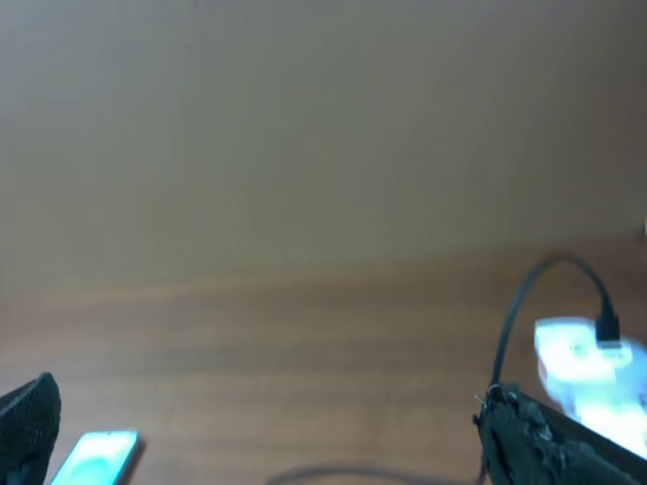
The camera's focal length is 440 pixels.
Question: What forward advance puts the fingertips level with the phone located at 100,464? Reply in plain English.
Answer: In the pointing direction, the distance still to close between the jaws and the phone located at 100,464 is 0.206 metres.

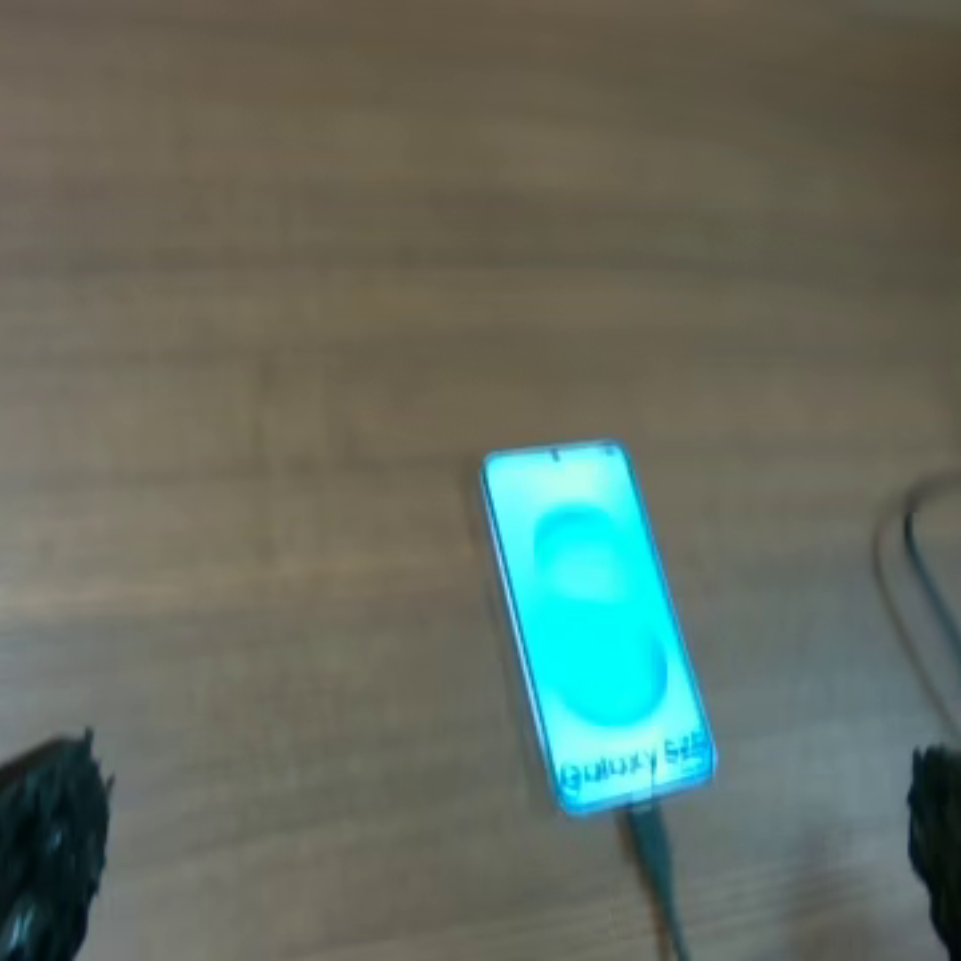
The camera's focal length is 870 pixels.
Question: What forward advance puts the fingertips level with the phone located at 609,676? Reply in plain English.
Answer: In the pointing direction, the distance still to close between the jaws and the phone located at 609,676 is 0.208 metres.

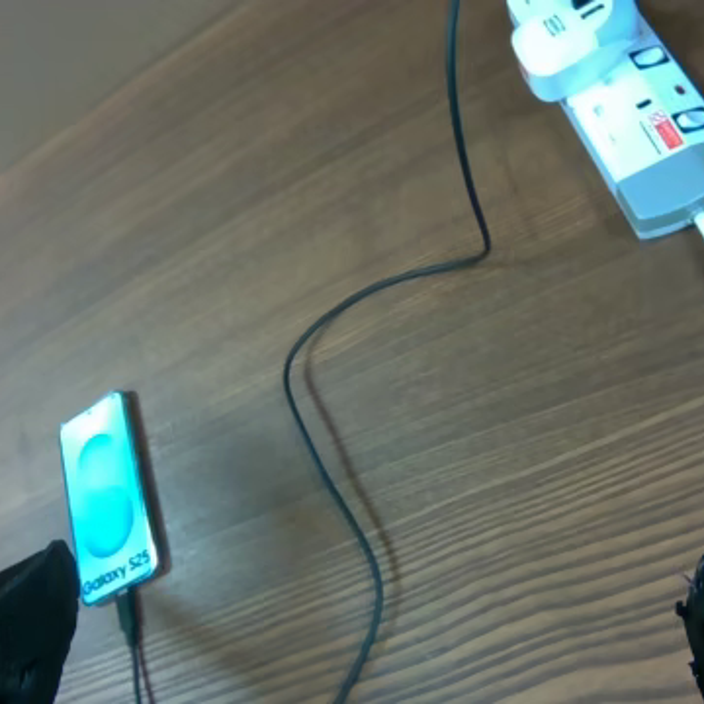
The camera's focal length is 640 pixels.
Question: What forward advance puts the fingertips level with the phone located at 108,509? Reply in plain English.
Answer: In the pointing direction, the distance still to close between the jaws and the phone located at 108,509 is 0.293 metres.

